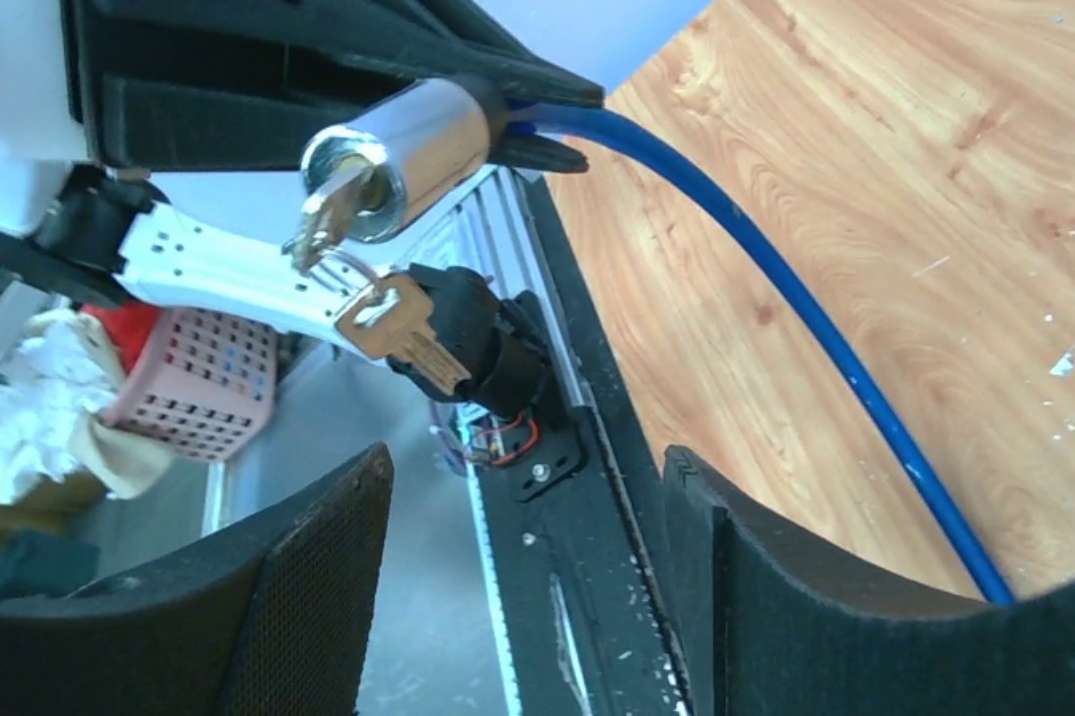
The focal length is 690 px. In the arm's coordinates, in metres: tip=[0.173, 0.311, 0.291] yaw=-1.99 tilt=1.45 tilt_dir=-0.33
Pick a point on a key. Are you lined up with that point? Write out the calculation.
Key: pixel (396, 335)
Going straight down, the gripper lands at: (888, 650)
Error right in the picture ≈ -0.233 m
Error up in the picture ≈ 0.207 m
Picture right, in the arm's axes = (cos(yaw), sin(yaw)) = (cos(-1.99), sin(-1.99)) = (-0.407, -0.913)
Picture up, in the arm's axes = (-sin(yaw), cos(yaw)) = (0.913, -0.407)
Move = error right * picture right + error up * picture up = -0.233 * (-0.407, -0.913) + 0.207 * (0.913, -0.407) = (0.284, 0.128) m
New position = tip + move = (0.173, 0.311) + (0.284, 0.128) = (0.457, 0.439) m
Length of the move = sqrt(0.284^2 + 0.128^2) = 0.312 m
Lined up (within 0.02 m)? 0.312 >= 0.02, so no
